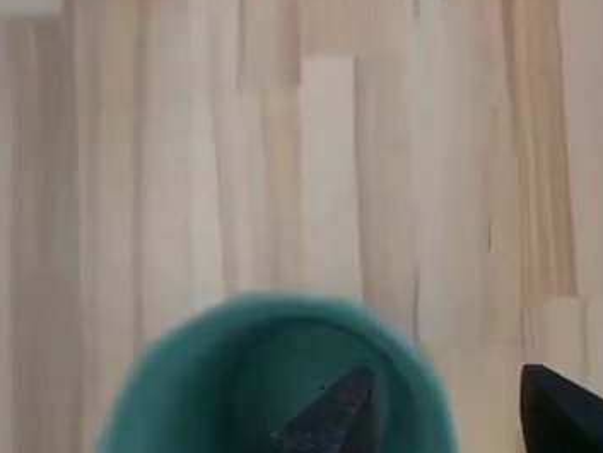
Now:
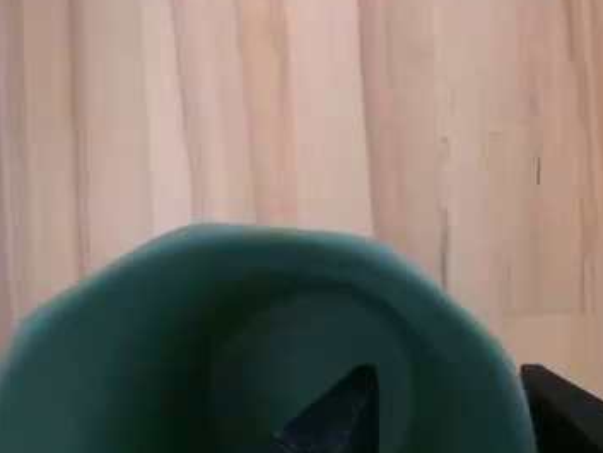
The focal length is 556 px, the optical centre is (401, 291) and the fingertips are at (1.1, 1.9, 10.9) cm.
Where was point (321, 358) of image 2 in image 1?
[321, 380]
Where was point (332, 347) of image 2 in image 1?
[329, 372]
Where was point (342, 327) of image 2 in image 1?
[337, 358]
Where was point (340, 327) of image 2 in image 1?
[336, 358]
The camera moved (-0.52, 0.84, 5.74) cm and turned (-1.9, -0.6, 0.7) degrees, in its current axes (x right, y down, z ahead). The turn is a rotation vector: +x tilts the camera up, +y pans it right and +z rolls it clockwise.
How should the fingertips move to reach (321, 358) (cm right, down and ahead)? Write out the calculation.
Match in image 1: (321, 380)
Lens distortion: small
Without the rotation = (321, 380) rotated by (1.9, 0.6, -0.7) degrees = (328, 362)
Parallax in x = 328 - 321 = 7 px, too small to triangulate
Estimated depth ≈ 14.9 cm
Right of the camera = (x - centre x) · depth / focal length = (321 - 401) · 14.9 / 556 = -2.1 cm
Down from the camera = (y - centre y) · depth / focal length = (358 - 291) · 14.9 / 556 = 1.8 cm
Offset = (right, down, depth) - fingertips = (-2.1, 1.8, 14.9) - (1.1, 1.9, 10.9) = (-3.2, -0.1, 4.0) cm
Would the fingertips close on that exact spot? no
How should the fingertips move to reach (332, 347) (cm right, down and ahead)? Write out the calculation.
Match in image 1: (329, 372)
Lens distortion: small
Without the rotation = (329, 372) rotated by (1.9, 0.6, -0.7) degrees = (336, 354)
Parallax in y = 354 - 347 = 7 px, too small to triangulate
Estimated depth ≈ 14.8 cm
Right of the camera = (x - centre x) · depth / focal length = (332 - 401) · 14.8 / 556 = -1.8 cm
Down from the camera = (y - centre y) · depth / focal length = (347 - 291) · 14.8 / 556 = 1.5 cm
Offset = (right, down, depth) - fingertips = (-1.8, 1.5, 14.8) - (1.1, 1.9, 10.9) = (-2.9, -0.4, 3.9) cm
Would the fingertips close on that exact spot? no
